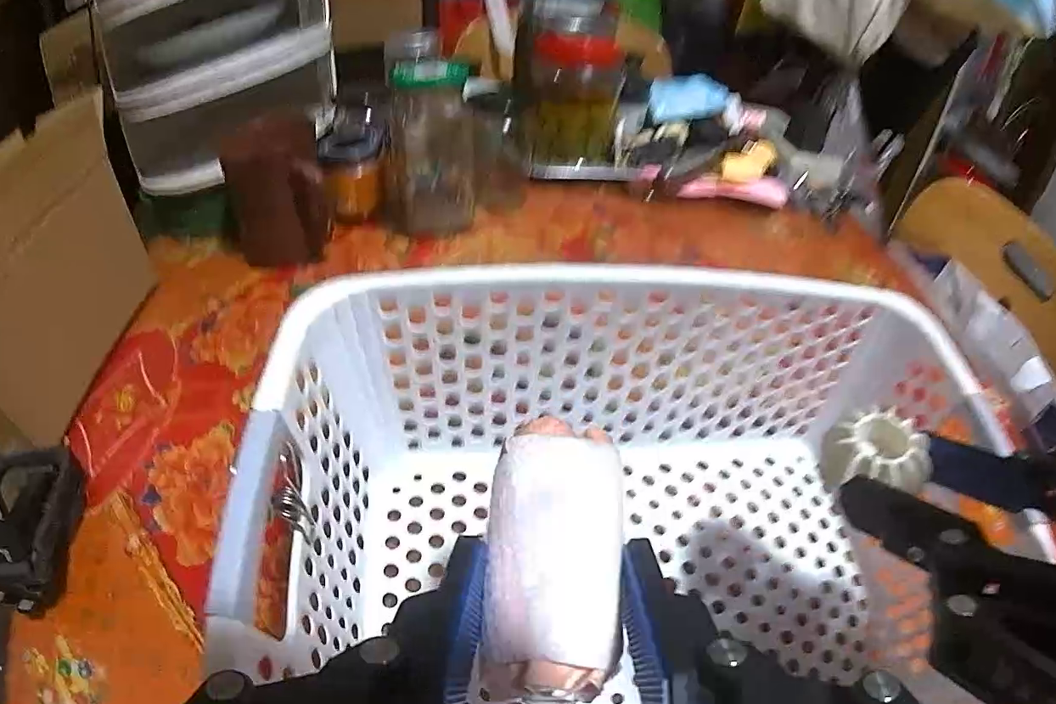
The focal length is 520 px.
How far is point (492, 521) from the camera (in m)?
0.123
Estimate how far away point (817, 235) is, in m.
0.494
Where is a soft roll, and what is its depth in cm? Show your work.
Location: (555, 550)
Edge pixels: (488, 557), (622, 564)
Size in pixels = √((622 − 488)² + (564 − 557)²) = 134 px
Actual size ≈ 3.0 cm
Depth = focal length × actual size ÷ size in pixels = 520 × 3.0 ÷ 134 = 11.6 cm
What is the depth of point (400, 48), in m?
0.392
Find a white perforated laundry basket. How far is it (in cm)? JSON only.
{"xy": [566, 295], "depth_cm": 21.8}
